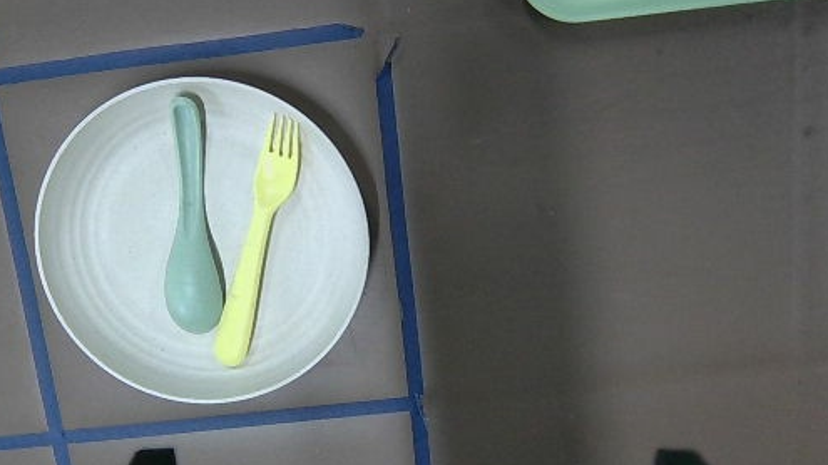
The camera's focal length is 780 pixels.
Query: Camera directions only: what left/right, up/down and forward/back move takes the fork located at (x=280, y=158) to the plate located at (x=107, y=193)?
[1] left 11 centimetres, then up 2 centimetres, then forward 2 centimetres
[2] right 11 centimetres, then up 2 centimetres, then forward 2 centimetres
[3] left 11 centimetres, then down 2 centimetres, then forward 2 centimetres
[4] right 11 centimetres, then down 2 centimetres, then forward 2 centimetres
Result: [3]
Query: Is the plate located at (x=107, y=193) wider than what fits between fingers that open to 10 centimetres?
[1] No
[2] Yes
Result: [2]
